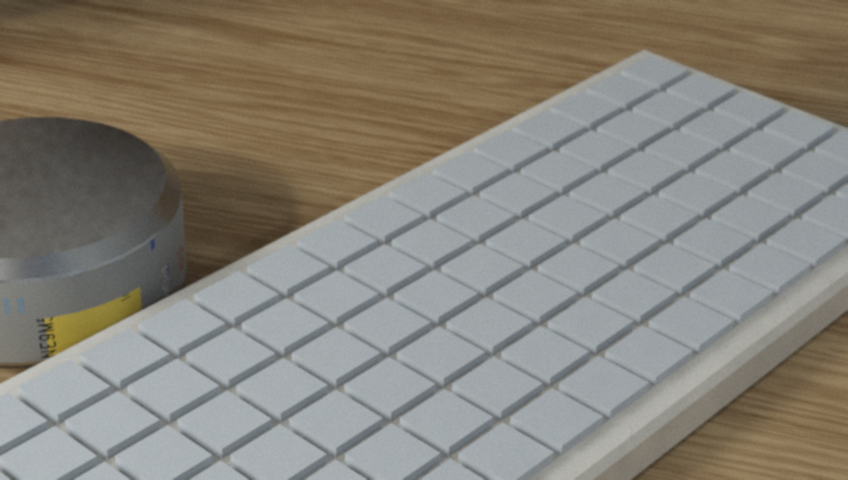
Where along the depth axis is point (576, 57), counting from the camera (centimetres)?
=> ~61.6 cm
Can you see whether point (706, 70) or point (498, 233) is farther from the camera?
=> Point (706, 70)
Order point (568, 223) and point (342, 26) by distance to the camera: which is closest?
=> Point (568, 223)
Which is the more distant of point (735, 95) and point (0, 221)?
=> Point (735, 95)
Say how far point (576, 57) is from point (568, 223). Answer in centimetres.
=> ~14.6 cm
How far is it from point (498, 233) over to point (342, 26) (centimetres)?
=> ~18.1 cm
